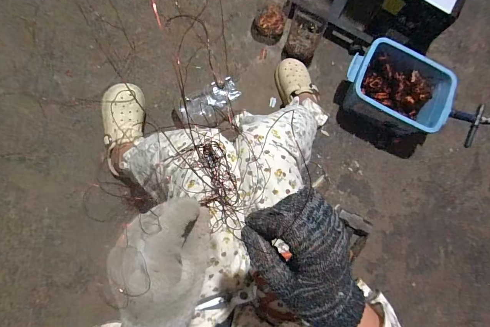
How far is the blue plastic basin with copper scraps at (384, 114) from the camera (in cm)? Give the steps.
Edges: (349, 66), (452, 110)
Real span ≈ 32.4 cm
Span in the image = sqrt((452 - 349)^2 + (110 - 66)^2) = 112 px
Focal length ≈ 290 px
Distance = focal length * real span / span in the image = 290 * 32.4 / 112 = 83.9 cm
